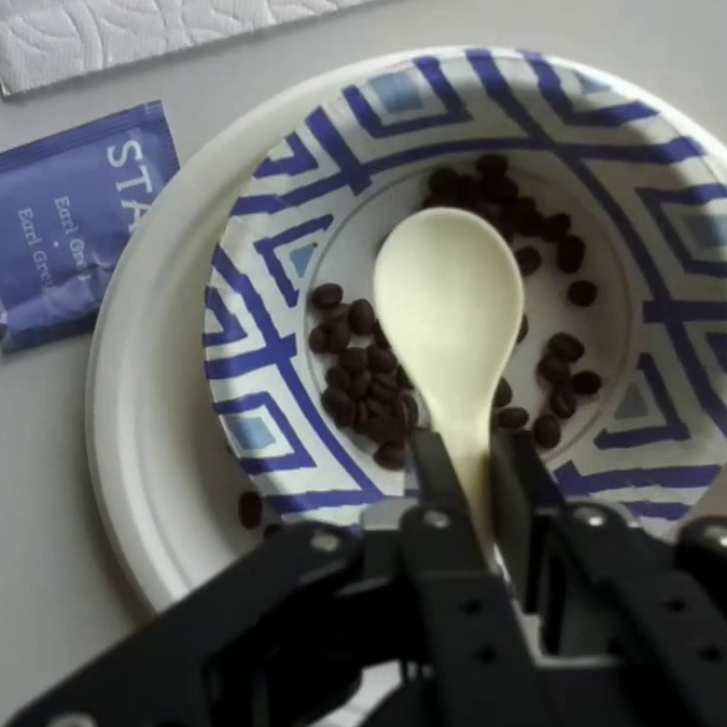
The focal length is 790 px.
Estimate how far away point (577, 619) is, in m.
0.117
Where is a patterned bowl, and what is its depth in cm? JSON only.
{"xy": [701, 249], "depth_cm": 20.6}
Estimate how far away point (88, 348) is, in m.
0.263
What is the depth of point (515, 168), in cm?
23.1
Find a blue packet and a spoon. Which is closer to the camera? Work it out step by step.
Blue packet: pixel (65, 226), depth ≈ 25.1 cm
Spoon: pixel (448, 285), depth ≈ 18.8 cm
Compare the depths: 18.8 < 25.1
Answer: spoon
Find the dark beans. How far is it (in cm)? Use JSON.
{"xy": [367, 388], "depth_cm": 24.8}
